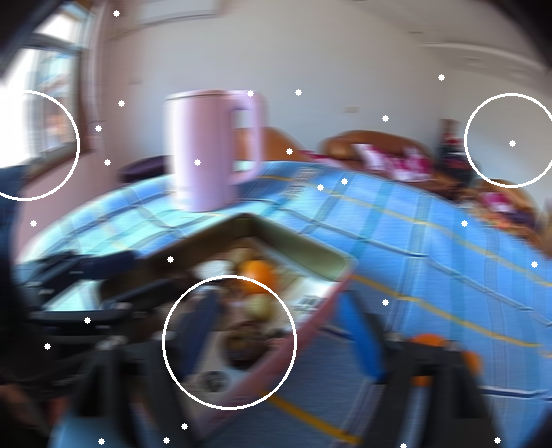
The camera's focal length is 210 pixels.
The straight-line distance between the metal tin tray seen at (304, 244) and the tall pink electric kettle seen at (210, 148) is 23.0 centimeters.
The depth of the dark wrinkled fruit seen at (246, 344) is 13.0 centimeters.
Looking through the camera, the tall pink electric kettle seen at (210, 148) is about 31.6 centimeters away.
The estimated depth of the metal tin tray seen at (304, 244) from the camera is 22.0 centimeters.
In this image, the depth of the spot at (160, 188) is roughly 40.2 centimeters.
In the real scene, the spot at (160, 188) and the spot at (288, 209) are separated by 28.4 centimeters, point to point.
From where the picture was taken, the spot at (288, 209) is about 35.4 centimeters away.
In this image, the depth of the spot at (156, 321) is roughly 14.2 centimeters.
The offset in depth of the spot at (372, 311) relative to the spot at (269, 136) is -98.1 centimeters.
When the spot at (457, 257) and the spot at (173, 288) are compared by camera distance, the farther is the spot at (457, 257).
